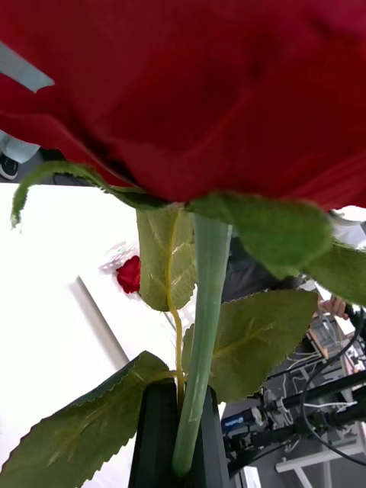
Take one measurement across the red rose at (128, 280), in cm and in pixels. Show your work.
Actual span ≈ 7.8 cm
Edge pixels: (128, 260), (128, 293)
Span in the image = 293 − 260 = 33 px
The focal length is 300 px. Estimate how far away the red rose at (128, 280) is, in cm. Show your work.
Distance = focal length × actual span ÷ span in the image = 300 × 7.8 ÷ 33 = 70.9 cm
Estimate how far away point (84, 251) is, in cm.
68.5
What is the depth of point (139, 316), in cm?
71.6
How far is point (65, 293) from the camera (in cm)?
57.7
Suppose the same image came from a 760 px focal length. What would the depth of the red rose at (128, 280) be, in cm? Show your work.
Distance = focal length × actual span ÷ span in the image = 760 × 7.8 ÷ 33 = 179.6 cm
